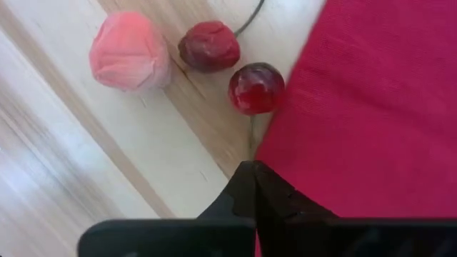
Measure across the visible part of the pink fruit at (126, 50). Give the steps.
Real size ≈ 2.6 cm
Opposite edges: (89, 59), (163, 42)
Size in the image = √((163 - 89)² + (59 - 42)²) = 76 px
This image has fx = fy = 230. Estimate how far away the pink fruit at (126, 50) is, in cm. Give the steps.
Distance = focal length × real size / size in the image = 230 × 2.6 / 76 = 7.9 cm
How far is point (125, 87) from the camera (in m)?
0.09
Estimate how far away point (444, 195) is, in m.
0.11
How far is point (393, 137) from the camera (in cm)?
10.2
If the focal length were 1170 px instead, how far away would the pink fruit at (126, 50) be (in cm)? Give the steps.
Distance = focal length × real size / size in the image = 1170 × 2.6 / 76 = 40.0 cm
